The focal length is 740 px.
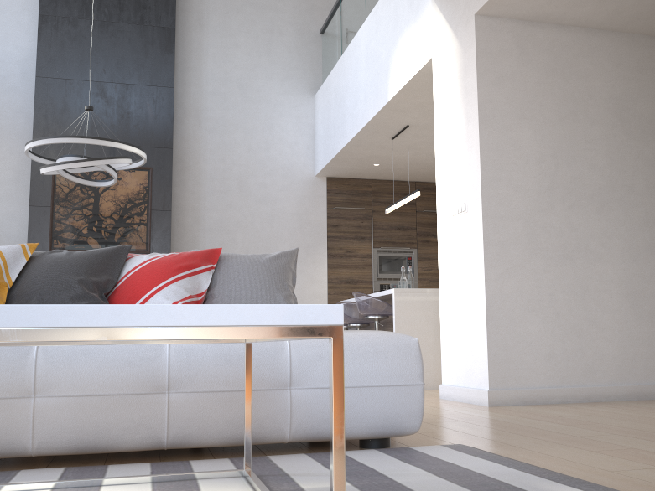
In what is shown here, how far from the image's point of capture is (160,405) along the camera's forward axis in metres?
2.50

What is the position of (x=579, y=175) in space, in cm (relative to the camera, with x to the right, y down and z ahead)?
(165, -46, 480)

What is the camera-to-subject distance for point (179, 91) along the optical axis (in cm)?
915

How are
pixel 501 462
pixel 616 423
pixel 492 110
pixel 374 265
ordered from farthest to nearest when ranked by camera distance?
pixel 374 265 → pixel 492 110 → pixel 616 423 → pixel 501 462

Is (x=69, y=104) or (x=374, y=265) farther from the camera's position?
(x=374, y=265)

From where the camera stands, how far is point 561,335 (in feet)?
15.2

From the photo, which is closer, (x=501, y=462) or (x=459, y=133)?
(x=501, y=462)

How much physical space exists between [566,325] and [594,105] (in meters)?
1.50

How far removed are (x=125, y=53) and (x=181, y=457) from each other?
23.0 ft

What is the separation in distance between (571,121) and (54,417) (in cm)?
373

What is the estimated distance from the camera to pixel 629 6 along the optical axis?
4645 mm

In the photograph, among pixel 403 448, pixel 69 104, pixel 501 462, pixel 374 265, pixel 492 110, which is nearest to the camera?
pixel 501 462

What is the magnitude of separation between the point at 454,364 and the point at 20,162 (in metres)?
5.92

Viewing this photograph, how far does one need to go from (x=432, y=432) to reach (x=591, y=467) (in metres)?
1.05

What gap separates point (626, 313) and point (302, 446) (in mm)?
2794

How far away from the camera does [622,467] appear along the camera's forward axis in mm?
2221

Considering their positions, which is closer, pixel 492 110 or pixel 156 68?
pixel 492 110

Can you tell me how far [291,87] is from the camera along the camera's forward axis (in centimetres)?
949

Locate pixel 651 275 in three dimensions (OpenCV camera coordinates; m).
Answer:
(2.15, 0.20, 4.83)

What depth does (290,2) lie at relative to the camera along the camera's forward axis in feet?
31.6

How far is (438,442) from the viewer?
2.87m

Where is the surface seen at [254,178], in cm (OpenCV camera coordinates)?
(-90, -82, 923)

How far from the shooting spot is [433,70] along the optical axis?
548 cm
